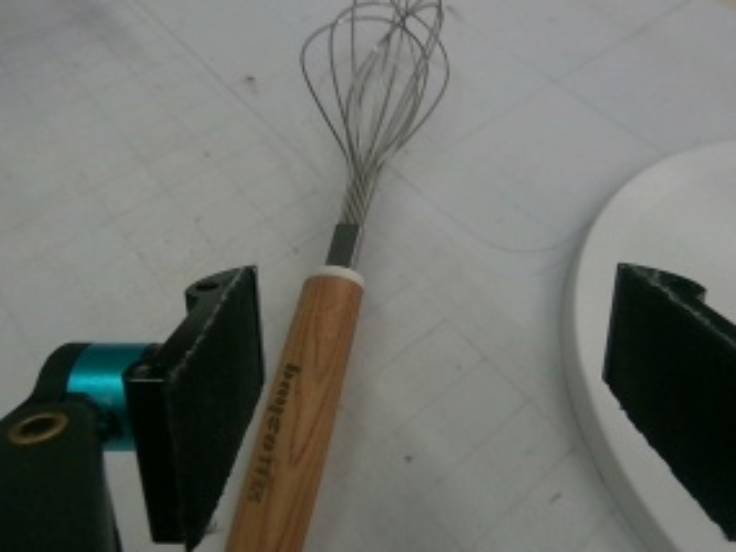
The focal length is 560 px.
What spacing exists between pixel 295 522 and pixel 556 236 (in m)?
0.142

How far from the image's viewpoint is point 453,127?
0.252 m

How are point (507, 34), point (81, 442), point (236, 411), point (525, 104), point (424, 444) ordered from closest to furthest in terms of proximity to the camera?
point (81, 442), point (236, 411), point (424, 444), point (525, 104), point (507, 34)

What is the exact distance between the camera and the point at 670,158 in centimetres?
22.4

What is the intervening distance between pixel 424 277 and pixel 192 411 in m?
0.139

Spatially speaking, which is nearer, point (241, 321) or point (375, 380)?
point (241, 321)

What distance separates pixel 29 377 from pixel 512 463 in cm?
15.8

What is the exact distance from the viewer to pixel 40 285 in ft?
0.676

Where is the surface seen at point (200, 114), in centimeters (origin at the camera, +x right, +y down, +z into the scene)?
(-7.6, -7.4, 25.8)

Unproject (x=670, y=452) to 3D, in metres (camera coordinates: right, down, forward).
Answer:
(0.049, 0.028, 0.089)

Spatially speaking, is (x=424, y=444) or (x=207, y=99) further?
(x=207, y=99)

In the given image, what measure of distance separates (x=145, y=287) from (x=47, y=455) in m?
0.153

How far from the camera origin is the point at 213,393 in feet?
0.274

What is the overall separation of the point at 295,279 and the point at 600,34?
21.4cm

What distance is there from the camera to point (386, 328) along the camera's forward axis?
195mm

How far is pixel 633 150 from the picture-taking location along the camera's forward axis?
0.244m

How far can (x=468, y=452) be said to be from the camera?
0.560 ft

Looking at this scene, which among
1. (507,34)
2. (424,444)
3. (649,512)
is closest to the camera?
(649,512)

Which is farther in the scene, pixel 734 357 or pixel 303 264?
pixel 303 264

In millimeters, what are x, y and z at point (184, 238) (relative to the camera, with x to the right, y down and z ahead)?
(-71, -14, 218)

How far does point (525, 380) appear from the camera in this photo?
0.184m

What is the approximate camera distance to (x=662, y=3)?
310 mm

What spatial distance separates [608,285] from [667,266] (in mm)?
24
